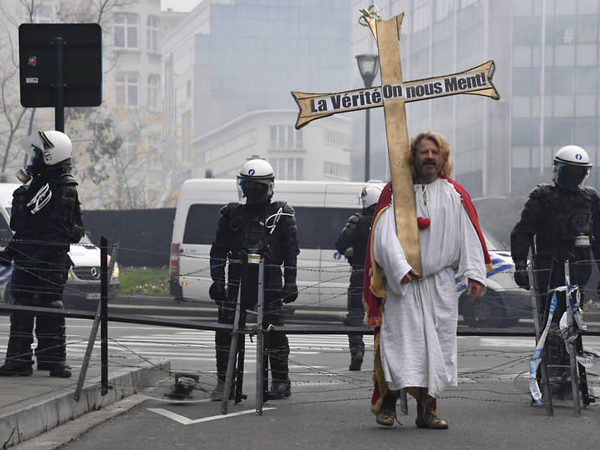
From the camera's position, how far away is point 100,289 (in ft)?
42.2

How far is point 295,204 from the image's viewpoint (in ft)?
113

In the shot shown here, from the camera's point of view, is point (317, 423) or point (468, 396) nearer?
point (317, 423)

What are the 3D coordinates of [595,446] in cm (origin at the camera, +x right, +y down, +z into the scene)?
(159, 119, 1028)

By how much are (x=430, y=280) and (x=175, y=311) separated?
2573 cm

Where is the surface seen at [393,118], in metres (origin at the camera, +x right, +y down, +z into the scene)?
(0.58, -0.66, 11.94)

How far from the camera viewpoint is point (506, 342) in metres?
25.3

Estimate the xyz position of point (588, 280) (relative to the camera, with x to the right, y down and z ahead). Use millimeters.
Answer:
(2218, 424, 14714)

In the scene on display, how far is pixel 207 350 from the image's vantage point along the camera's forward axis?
2352cm

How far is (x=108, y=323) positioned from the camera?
13.2 metres

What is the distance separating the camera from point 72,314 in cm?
1287

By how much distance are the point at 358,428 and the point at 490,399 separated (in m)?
2.95

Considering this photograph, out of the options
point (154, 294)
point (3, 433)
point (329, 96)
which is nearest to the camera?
point (3, 433)

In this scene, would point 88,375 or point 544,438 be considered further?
point 88,375

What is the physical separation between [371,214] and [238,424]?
8.97m

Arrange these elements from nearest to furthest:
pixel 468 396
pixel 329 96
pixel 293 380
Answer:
pixel 329 96 → pixel 468 396 → pixel 293 380

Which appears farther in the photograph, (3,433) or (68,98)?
(68,98)

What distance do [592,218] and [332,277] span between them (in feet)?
57.3

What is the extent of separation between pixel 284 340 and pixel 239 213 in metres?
1.05

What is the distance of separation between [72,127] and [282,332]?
2448 inches

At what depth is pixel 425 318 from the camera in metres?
11.2

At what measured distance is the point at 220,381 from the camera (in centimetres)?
1427

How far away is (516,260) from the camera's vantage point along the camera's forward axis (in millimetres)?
14338
